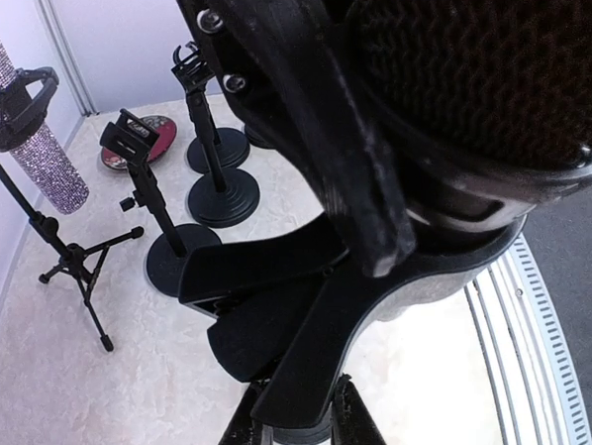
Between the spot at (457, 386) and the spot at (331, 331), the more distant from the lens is the spot at (457, 386).
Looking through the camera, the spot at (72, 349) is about 38.4 cm away.
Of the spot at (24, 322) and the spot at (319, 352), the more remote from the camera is the spot at (24, 322).
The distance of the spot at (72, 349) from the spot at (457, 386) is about 48.9 cm.
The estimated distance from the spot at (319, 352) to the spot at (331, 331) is 0.6 cm.
